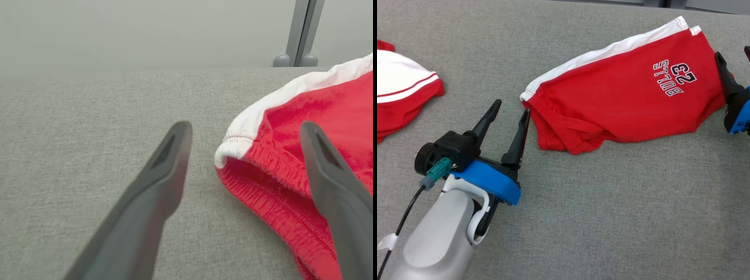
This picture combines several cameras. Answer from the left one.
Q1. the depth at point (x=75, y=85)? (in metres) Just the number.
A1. 0.309

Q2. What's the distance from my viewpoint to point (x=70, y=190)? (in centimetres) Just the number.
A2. 20.2

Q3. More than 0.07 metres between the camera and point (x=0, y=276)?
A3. Yep.

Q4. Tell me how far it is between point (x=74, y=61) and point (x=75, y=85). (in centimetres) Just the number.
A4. 34.4

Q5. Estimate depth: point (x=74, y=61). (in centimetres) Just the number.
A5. 61.8

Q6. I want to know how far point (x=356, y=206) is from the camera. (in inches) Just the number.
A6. 2.6

